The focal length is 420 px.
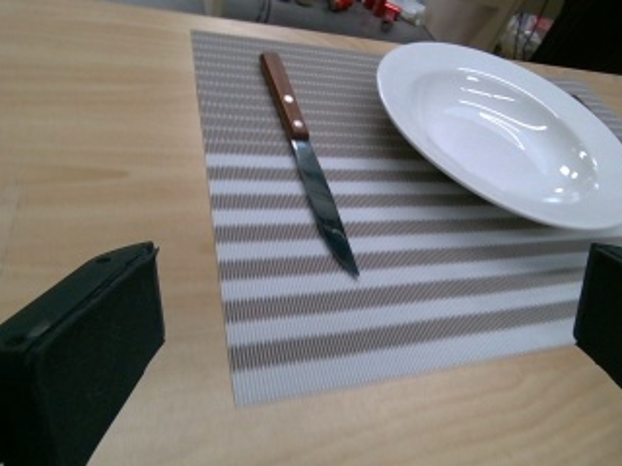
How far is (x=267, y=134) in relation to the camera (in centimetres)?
28.5

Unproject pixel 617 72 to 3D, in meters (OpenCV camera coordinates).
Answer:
(0.968, -0.508, 1.279)

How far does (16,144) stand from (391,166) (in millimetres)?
224

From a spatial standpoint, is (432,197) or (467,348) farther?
(432,197)

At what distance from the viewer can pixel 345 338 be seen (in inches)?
7.93

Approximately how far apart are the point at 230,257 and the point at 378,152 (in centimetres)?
14.2

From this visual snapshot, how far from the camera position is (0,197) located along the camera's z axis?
0.21 m

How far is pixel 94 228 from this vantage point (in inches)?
8.28

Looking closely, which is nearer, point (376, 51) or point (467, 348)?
point (467, 348)

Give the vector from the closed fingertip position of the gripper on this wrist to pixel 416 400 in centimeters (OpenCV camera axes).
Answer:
(3.4, 6.9, 7.7)

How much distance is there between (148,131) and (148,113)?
0.02 meters

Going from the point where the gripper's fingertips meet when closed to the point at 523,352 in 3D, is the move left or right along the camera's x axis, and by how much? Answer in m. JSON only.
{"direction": "right", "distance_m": 0.100}

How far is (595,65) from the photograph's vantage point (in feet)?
4.42

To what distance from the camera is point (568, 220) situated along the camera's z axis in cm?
24.6

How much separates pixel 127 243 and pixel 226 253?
0.05 meters

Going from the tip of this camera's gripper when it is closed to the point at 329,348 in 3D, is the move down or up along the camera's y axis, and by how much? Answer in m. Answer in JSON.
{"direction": "down", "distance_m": 0.046}

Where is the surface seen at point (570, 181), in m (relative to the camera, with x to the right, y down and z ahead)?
(0.199, -0.040, 0.313)

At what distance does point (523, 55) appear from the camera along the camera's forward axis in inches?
81.19

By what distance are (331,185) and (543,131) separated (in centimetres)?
20.8

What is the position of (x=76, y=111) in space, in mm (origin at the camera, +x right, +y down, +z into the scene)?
(-141, -73, 259)

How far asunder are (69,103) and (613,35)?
5.211ft

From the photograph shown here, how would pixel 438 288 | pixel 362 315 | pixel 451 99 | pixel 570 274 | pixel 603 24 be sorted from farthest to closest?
1. pixel 603 24
2. pixel 451 99
3. pixel 570 274
4. pixel 438 288
5. pixel 362 315

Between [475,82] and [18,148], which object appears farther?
[475,82]

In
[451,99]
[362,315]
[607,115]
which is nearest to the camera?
[362,315]

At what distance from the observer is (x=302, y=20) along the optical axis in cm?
192.4

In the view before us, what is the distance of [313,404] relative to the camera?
0.18 metres

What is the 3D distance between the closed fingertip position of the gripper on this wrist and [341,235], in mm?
128
